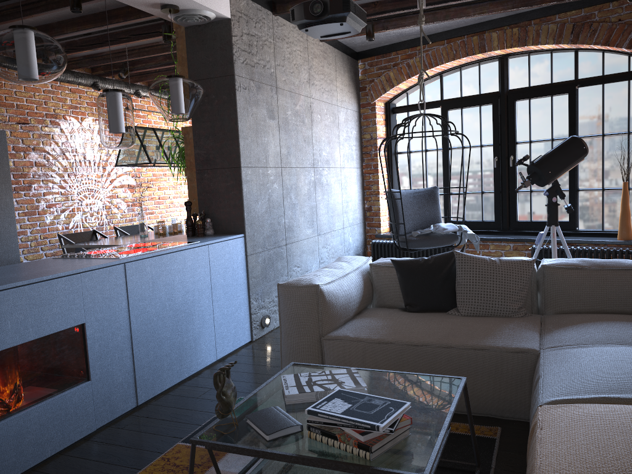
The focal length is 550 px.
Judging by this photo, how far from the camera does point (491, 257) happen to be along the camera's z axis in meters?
5.85

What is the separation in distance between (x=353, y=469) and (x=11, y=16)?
4466mm

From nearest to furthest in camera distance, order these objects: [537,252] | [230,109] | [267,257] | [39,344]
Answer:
[39,344]
[230,109]
[267,257]
[537,252]

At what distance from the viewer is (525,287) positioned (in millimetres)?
3129

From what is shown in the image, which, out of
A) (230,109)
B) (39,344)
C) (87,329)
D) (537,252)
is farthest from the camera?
(537,252)

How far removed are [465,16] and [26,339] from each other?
4.41m

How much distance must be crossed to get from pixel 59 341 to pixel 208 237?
1.57 metres

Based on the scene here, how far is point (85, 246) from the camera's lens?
5.07 meters

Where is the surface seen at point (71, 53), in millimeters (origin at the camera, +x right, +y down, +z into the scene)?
(-2435, -1867, 5459)

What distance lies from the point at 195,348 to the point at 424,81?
14.1ft

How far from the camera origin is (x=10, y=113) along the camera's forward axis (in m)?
5.68

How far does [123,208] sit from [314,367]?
18.1ft

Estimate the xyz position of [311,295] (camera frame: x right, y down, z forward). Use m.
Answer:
(-0.02, 0.30, 2.98)

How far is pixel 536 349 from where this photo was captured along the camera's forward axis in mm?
2589

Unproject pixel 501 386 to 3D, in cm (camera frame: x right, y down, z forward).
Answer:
(89, 70, 263)

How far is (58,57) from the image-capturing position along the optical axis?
2.60m

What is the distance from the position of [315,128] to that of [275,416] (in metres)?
3.97

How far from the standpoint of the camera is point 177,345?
3.38 metres

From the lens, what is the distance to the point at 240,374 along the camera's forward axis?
351cm

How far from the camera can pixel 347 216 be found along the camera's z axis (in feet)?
20.4

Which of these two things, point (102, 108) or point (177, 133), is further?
point (177, 133)

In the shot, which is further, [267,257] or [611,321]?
[267,257]

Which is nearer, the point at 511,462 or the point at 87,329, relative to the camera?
the point at 511,462
